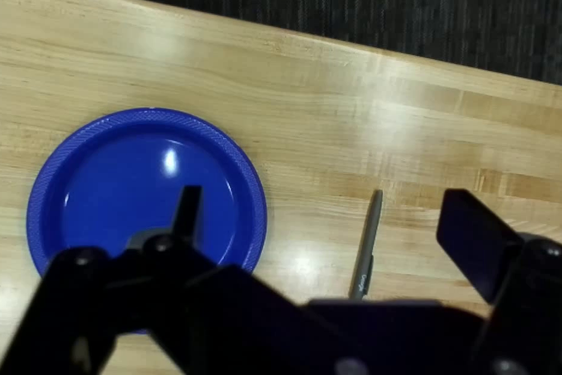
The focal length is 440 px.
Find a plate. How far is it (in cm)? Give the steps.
Location: (116, 183)
Endpoints: (30, 193), (262, 189)
Span in pixels = sqrt((262 - 30)^2 + (193 - 189)^2) = 232 px
Actual span: about 21.2 cm
Distance from the camera = focal length * actual span / span in pixels = 440 * 21.2 / 232 = 40.2 cm
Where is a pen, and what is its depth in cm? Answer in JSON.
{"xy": [367, 246], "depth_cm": 47.6}
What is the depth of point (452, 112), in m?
0.470
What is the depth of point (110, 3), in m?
0.401
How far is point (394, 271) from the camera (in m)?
0.493
